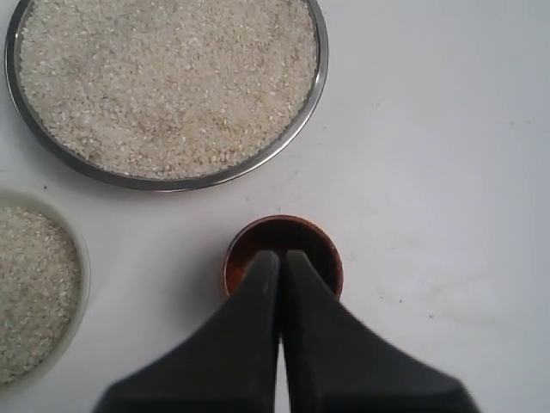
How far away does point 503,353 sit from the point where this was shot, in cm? 30.5 centimetres
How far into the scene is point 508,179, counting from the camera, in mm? 347 millimetres
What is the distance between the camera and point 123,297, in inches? 11.6 inches
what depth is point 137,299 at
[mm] 296 millimetres
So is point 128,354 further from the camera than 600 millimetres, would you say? no
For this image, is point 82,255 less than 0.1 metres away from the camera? no
